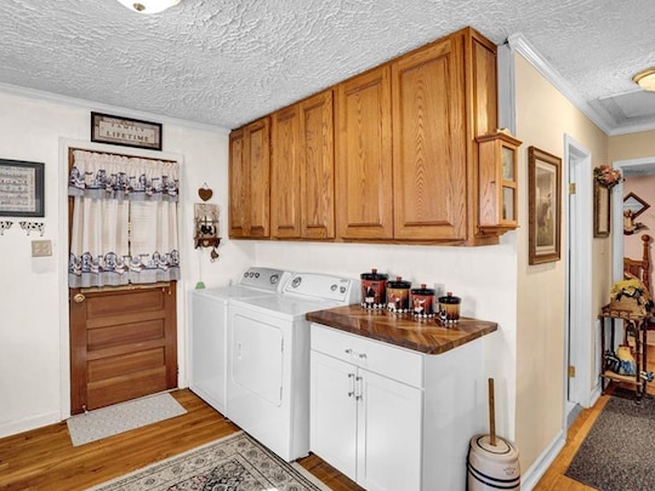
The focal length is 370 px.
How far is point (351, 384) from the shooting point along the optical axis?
1958mm

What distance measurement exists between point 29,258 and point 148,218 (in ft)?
2.72

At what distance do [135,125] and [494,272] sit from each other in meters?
2.87

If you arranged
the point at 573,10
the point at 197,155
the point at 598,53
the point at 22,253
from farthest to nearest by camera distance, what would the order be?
the point at 197,155 → the point at 22,253 → the point at 598,53 → the point at 573,10

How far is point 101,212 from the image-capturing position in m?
2.77

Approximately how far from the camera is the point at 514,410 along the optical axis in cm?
195

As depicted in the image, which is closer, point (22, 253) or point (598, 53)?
point (598, 53)

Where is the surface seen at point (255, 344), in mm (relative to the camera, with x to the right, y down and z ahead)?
(-482, 660, 2451)

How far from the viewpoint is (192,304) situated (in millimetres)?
3213

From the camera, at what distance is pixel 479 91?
1.83 meters

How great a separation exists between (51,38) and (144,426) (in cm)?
249

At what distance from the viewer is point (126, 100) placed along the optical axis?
2689 millimetres

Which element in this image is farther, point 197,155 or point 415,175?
point 197,155

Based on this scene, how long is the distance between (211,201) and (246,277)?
30.7 inches

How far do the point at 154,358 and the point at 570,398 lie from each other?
3.45 m

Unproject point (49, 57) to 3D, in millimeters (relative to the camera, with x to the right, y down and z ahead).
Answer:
(-1578, -1066, 2036)

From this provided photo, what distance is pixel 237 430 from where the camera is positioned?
2.61m

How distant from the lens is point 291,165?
2831mm

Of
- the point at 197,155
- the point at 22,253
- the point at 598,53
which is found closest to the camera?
the point at 598,53

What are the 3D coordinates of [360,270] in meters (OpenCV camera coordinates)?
(0.25, 0.19, 2.76)

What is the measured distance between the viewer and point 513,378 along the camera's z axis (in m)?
1.94

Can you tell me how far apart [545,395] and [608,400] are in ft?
4.80

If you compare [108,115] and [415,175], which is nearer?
[415,175]
